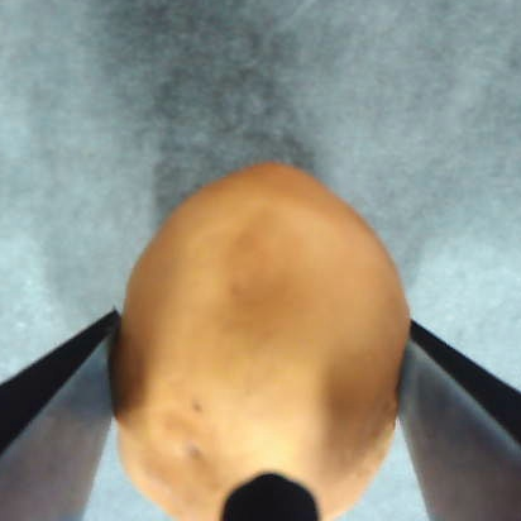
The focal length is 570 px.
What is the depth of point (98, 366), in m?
0.106
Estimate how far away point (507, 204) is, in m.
0.147
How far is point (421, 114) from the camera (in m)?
0.133
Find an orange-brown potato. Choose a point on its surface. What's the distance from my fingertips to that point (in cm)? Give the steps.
Where the fingertips would meet: at (262, 325), depth ≈ 13.4 cm
Orange-brown potato: at (259, 349), depth ≈ 9.4 cm
Forward = object depth − fingertip depth = 9.4 − 13.4 = -4.0 cm
Right of the fingertips ≈ 0.0 cm
Down from the fingertips ≈ -0.4 cm
Straight-line distance = √(forward² + right² + down²) = √((-4.0)² + 0.0² + (-0.4)²) = 4.0 cm
